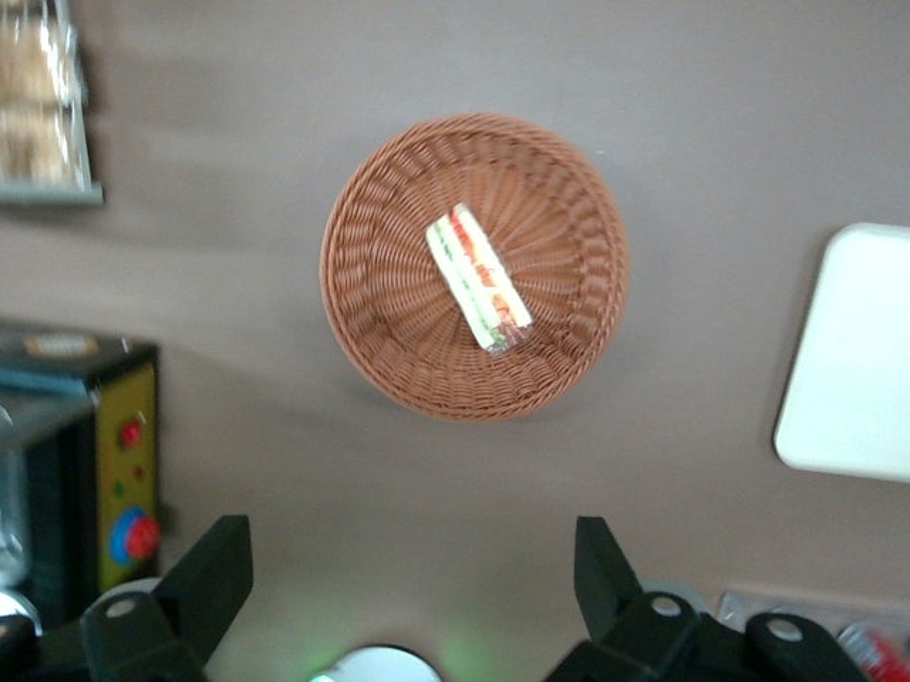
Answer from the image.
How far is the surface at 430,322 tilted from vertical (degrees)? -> 88 deg
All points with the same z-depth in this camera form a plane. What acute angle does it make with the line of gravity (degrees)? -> 76 deg
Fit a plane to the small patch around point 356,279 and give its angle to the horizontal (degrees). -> 52 deg
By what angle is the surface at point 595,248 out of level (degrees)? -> 56 deg
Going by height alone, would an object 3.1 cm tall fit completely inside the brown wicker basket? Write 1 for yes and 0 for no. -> 1
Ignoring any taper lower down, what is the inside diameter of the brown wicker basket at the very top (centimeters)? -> 27.7 cm
